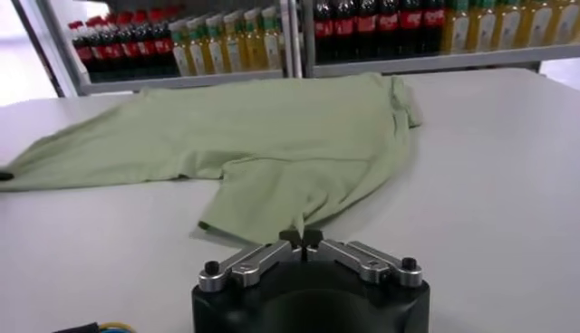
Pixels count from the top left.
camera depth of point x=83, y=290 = 24.6 centimetres
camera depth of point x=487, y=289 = 20.6 centimetres
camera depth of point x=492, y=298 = 19.9 centimetres
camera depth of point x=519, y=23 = 81.5 centimetres
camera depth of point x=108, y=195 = 37.9 centimetres
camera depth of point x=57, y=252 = 29.5 centimetres
